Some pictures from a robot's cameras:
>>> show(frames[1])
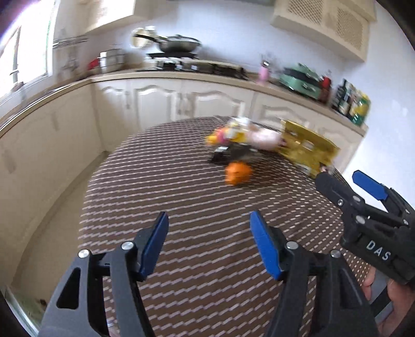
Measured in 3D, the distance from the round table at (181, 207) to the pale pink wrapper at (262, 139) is 0.213 metres.
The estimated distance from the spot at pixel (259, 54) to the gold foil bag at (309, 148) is 1.192 metres.
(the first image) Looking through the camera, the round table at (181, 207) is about 0.208 metres away.
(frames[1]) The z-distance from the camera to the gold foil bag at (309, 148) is 0.279 metres.
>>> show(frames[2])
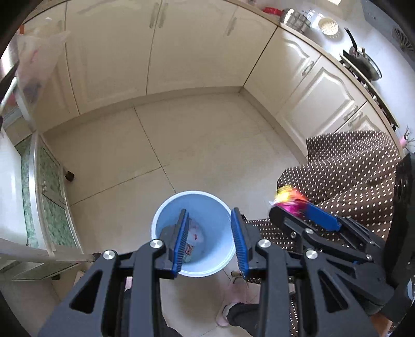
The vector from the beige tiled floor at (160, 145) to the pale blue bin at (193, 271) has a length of 0.631 metres.
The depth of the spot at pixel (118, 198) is 0.614 metres.
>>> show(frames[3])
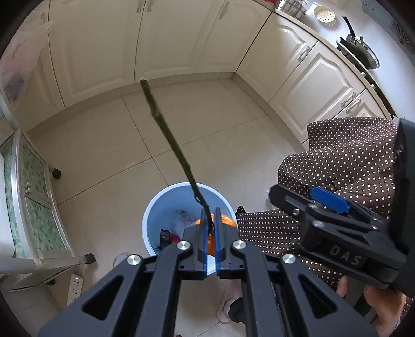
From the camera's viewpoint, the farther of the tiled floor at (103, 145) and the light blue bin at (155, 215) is the tiled floor.
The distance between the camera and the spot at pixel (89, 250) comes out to 0.435 metres.
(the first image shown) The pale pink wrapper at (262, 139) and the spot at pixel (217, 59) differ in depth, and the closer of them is the pale pink wrapper at (262, 139).
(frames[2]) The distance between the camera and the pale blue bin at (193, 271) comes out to 0.383 metres.
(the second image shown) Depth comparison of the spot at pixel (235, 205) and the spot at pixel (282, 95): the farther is the spot at pixel (282, 95).
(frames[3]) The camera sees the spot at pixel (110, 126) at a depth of 0.676 metres.
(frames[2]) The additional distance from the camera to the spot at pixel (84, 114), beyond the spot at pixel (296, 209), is 0.504 metres.
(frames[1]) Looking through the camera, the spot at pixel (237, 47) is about 1.008 metres away.
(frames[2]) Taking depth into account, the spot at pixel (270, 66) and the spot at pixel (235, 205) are 1.055 metres apart.
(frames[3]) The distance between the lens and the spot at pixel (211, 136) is 0.859 metres.
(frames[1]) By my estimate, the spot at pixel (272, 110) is 0.794 metres from the camera.
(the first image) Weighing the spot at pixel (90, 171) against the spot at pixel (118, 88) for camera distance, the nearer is the spot at pixel (118, 88).
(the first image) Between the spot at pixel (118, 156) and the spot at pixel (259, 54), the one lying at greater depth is the spot at pixel (259, 54).
